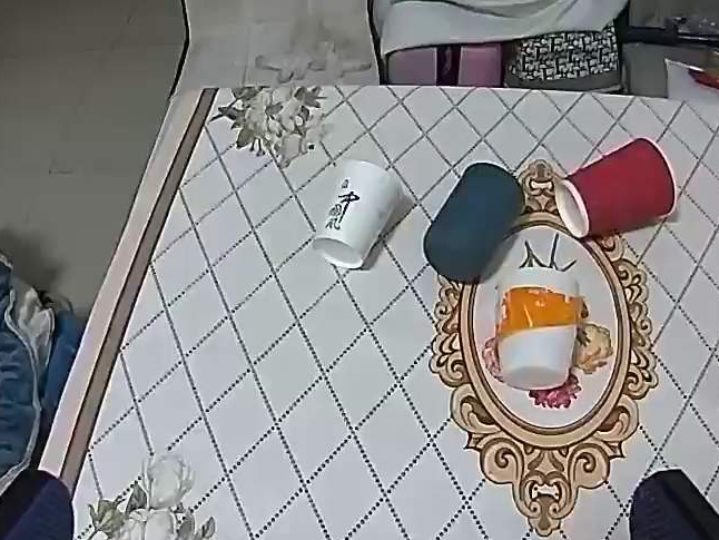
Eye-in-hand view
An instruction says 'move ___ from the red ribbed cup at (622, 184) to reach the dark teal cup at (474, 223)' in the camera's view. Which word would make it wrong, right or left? right
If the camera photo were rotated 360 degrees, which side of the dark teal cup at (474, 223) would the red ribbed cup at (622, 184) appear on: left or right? right
